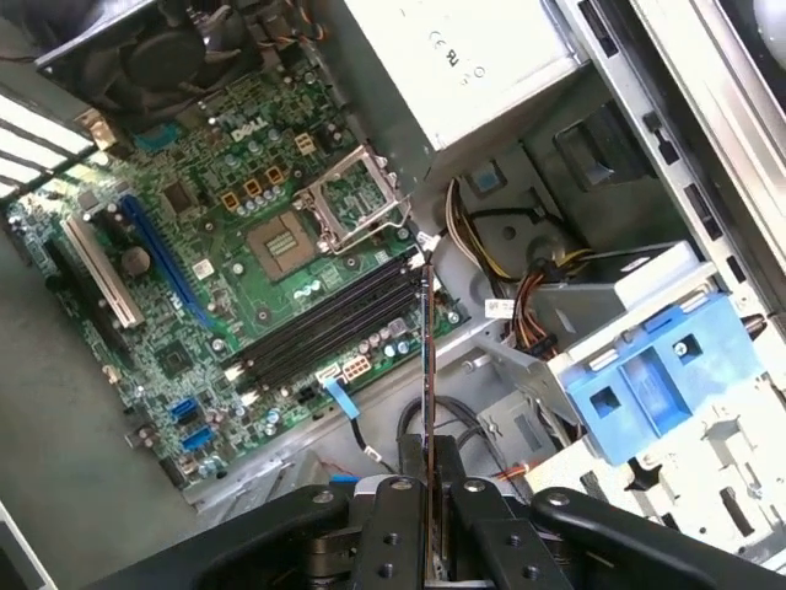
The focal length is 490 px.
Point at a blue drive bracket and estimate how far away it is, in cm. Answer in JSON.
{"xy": [651, 368], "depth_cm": 21.5}
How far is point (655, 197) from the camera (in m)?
0.23
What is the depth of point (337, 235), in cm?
35.1
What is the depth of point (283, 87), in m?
0.35
